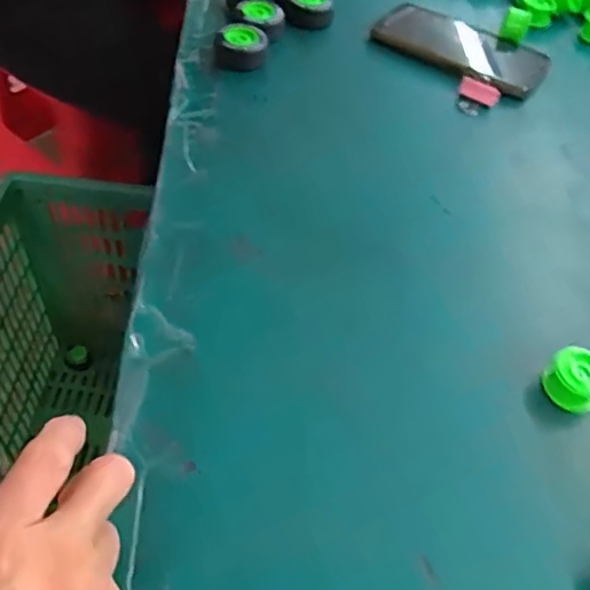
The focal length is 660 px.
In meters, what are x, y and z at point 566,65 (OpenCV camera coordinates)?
(0.268, -0.228, 0.664)

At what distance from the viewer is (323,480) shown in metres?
0.38

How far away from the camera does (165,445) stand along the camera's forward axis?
374mm

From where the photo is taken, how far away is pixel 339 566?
36.0cm

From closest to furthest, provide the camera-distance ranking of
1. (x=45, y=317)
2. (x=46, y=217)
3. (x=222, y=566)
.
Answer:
1. (x=222, y=566)
2. (x=46, y=217)
3. (x=45, y=317)

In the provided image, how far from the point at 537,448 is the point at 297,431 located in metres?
0.14

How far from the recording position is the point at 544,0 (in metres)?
0.69

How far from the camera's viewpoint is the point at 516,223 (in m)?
0.53

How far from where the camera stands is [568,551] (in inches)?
14.61

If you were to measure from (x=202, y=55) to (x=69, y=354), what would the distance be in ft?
2.29

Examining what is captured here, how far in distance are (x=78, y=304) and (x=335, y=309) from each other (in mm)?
715

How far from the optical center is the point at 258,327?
44.0 centimetres

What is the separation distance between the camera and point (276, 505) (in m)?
0.37

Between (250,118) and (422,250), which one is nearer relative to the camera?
(422,250)

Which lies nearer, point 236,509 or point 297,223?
point 236,509

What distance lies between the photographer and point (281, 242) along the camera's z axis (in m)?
0.49

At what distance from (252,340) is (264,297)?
1.55 inches

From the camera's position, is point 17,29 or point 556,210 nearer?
point 556,210

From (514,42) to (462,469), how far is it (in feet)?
1.52

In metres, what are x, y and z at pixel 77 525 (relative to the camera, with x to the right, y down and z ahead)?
(-0.086, 0.091, 0.260)

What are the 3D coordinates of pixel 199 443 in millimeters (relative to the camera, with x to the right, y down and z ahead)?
(-54, 85, 378)

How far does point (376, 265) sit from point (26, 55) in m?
1.16

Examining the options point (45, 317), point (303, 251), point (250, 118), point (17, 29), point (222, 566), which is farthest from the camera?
point (17, 29)
